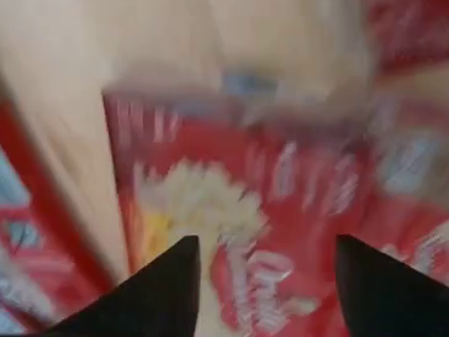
<question>gripper to the popcorn bag at (x=32, y=263): go left or go right? Tell me briefly.</question>
<answer>Left, that's it.</answer>
<question>Advance the TCP 5 cm along its approach direction: would it remain short of the popcorn bag at (x=32, y=263)? (yes/no)</question>
<answer>Yes</answer>
